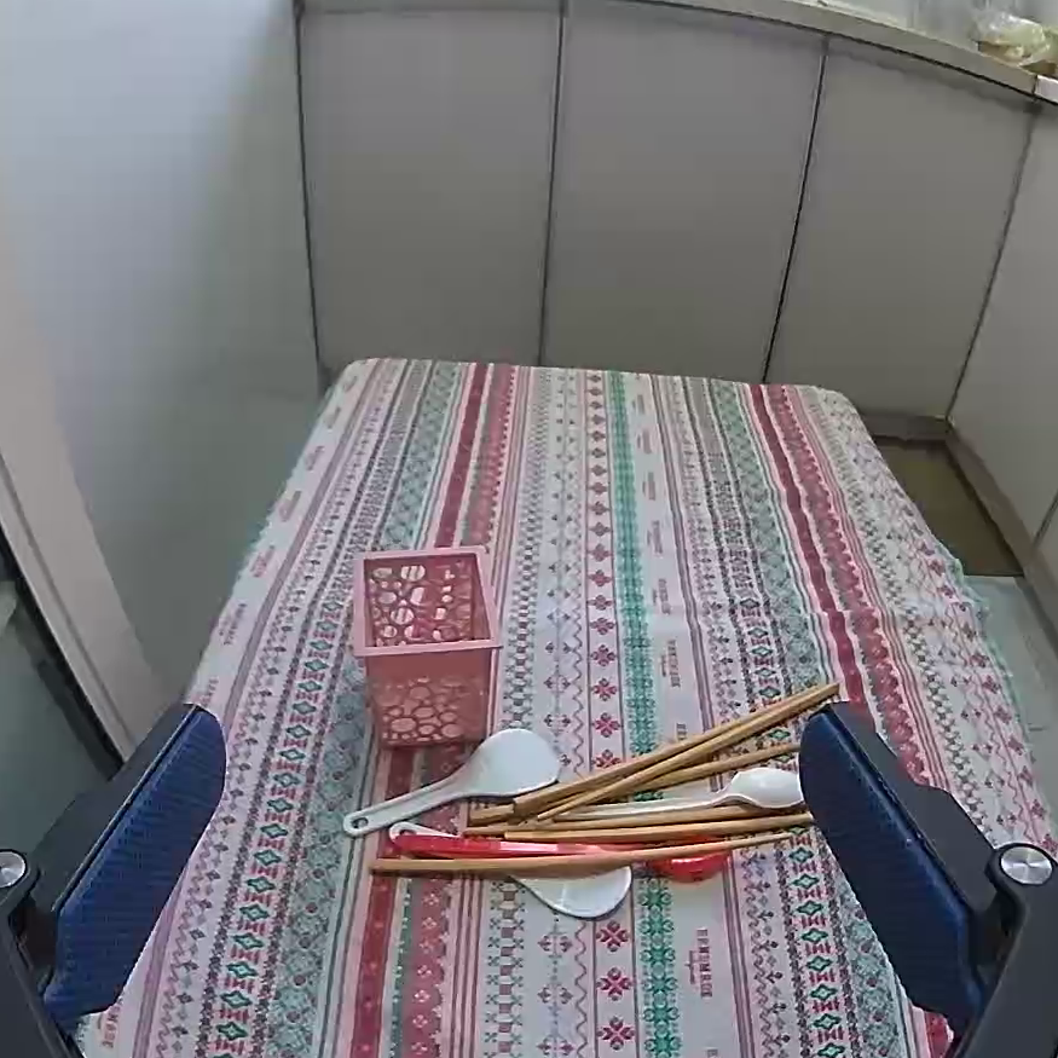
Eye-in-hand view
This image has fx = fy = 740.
true width of the pink lattice holder	7.5 cm.
longest side of the pink lattice holder	11.9 cm.
real distance the white spoon seen at (515, 759) to the wooden chopstick seen at (649, 853)	10.0 cm.
farther from camera (the pink lattice holder vs the wooden chopstick seen at (649, 853))	The pink lattice holder.
the white spoon seen at (515, 759) z-depth	43.0 cm.
